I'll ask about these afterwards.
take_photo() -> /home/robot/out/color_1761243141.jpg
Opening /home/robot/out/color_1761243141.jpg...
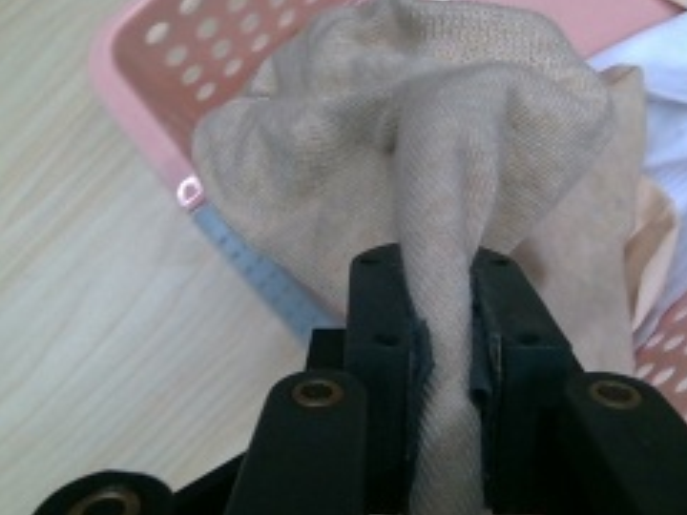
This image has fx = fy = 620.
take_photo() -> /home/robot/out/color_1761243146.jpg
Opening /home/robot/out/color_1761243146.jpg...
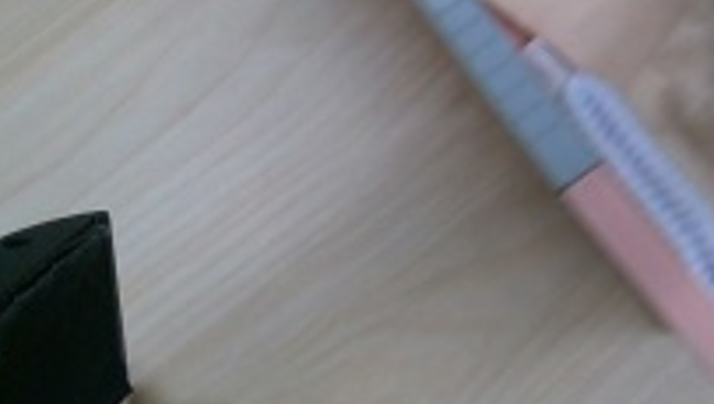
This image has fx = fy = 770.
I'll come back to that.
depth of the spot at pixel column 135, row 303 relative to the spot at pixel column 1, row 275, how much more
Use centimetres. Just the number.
18
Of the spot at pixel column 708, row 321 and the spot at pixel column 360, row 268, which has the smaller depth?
spot at pixel column 708, row 321
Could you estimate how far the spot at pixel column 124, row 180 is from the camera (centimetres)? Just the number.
26
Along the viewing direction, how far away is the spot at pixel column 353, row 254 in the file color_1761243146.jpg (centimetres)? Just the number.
25
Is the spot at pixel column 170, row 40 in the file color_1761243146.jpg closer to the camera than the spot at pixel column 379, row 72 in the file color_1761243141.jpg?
No
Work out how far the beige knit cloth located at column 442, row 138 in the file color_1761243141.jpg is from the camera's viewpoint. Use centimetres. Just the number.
10
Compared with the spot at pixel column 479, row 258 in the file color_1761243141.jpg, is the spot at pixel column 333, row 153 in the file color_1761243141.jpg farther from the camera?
Yes
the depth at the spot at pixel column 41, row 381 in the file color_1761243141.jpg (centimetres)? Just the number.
28
